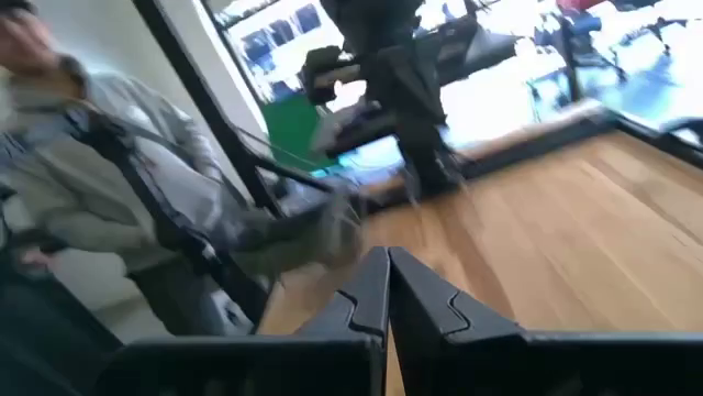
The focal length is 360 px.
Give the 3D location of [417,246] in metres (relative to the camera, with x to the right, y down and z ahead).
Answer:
(0.108, 0.086, 0.649)

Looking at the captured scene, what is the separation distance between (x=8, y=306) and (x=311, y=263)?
211.8 centimetres

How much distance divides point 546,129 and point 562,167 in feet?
0.545

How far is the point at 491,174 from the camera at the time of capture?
754 mm

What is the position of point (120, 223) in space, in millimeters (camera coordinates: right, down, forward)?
(-654, 67, 967)

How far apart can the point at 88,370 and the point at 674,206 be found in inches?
105.34

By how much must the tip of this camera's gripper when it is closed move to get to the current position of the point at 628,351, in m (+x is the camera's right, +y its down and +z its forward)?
(0.016, -0.004, -0.074)

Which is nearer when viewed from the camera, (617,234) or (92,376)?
(617,234)

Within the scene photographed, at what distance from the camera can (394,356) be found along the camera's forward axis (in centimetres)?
46.6

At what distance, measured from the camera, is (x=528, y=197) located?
63.5 cm

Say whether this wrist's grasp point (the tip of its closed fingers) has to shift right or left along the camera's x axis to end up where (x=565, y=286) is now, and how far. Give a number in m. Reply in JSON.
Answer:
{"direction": "right", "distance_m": 0.251}

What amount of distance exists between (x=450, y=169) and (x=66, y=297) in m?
2.260

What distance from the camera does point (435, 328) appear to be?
2.38 inches

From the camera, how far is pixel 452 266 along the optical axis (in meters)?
0.566

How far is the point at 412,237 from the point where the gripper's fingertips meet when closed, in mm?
583

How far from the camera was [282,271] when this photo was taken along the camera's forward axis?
524 mm

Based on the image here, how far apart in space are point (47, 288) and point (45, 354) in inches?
13.31

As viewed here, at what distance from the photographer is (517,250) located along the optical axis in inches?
21.07

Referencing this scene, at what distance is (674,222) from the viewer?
458mm

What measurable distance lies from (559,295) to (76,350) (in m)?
2.496

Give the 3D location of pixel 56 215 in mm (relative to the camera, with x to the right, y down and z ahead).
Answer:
(-789, 41, 917)

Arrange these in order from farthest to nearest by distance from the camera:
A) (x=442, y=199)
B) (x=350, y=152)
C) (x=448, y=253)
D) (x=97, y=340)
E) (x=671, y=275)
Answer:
(x=97, y=340), (x=350, y=152), (x=442, y=199), (x=448, y=253), (x=671, y=275)

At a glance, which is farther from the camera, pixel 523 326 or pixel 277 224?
pixel 277 224

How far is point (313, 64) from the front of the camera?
315 mm

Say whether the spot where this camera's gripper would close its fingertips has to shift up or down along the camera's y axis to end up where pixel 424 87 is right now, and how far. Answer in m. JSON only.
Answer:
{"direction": "up", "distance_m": 0.122}

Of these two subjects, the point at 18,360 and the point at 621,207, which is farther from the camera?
the point at 18,360

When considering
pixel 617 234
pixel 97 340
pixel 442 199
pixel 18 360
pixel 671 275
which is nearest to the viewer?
pixel 671 275
